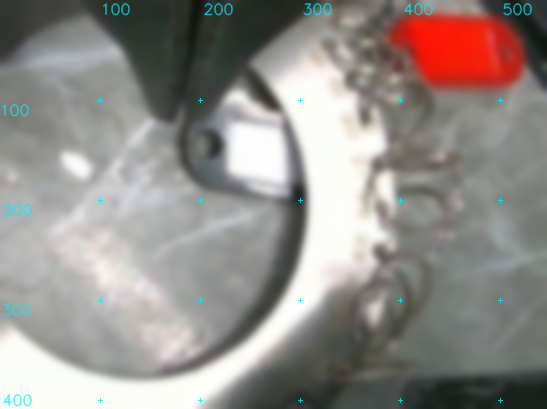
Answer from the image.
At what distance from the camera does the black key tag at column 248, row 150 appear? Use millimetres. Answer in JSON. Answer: {"value_mm": 197}
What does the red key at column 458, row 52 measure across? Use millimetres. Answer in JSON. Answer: {"value_mm": 21}
